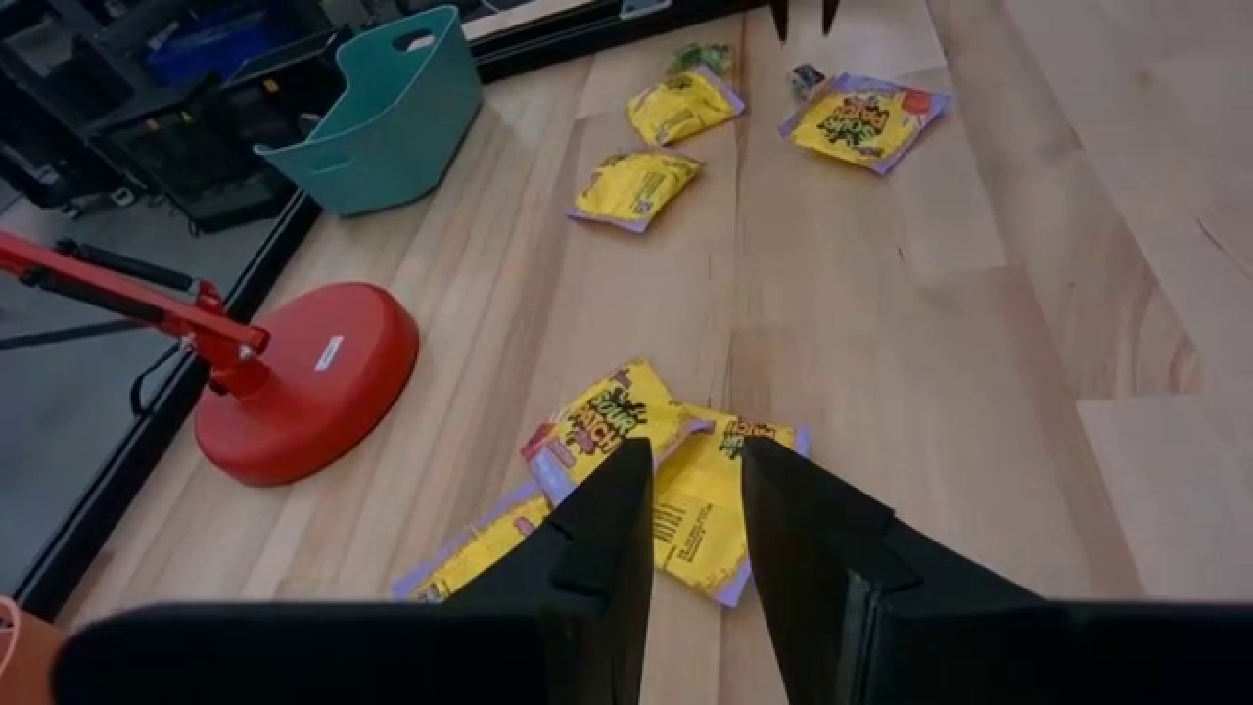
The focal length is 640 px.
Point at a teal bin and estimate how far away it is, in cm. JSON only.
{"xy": [367, 165], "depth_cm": 49.8}
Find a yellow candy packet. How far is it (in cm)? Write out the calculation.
Position in the image: (690, 104)
Endpoints: (634, 126), (726, 86)
Apparent size = √((726 − 634)² + (126 − 86)²) = 100 px
Actual size ≈ 7.4 cm
Distance from the camera = focal length × actual size ÷ apparent size = 640 × 7.4 ÷ 100 = 47.4 cm
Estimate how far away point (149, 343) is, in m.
2.304
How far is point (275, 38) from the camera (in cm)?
260.2
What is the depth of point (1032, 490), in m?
0.235
